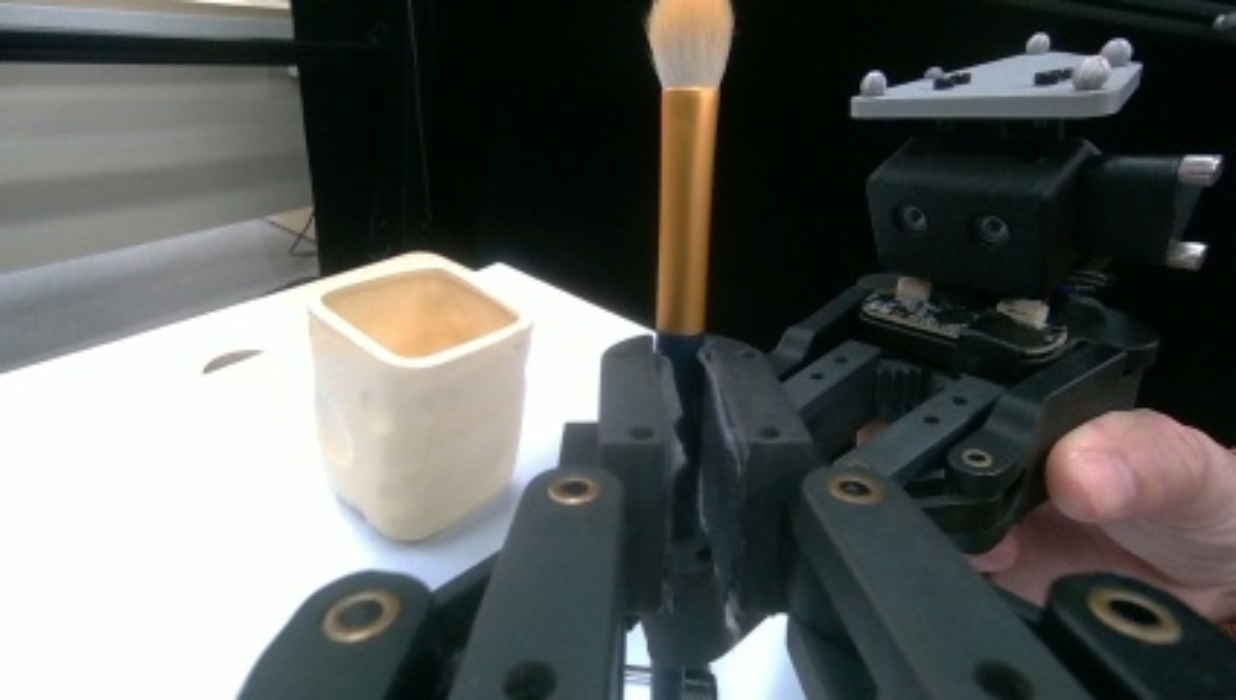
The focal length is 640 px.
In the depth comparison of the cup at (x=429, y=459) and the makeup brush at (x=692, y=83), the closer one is the makeup brush.
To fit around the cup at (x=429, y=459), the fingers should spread 3.7 inches.
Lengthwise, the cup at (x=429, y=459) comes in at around 5.7 inches.
